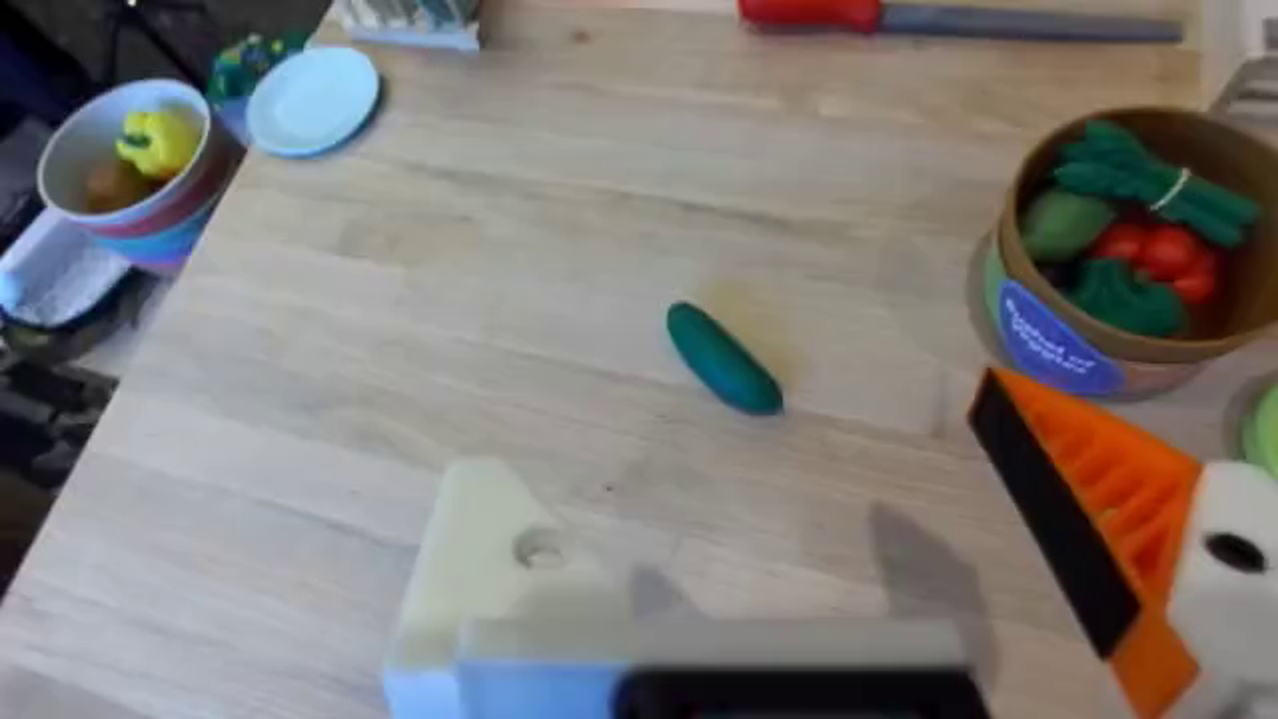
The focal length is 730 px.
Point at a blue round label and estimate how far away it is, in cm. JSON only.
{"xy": [1053, 356], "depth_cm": 38.4}
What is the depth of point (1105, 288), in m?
0.377
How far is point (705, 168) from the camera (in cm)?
52.5
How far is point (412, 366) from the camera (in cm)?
49.9
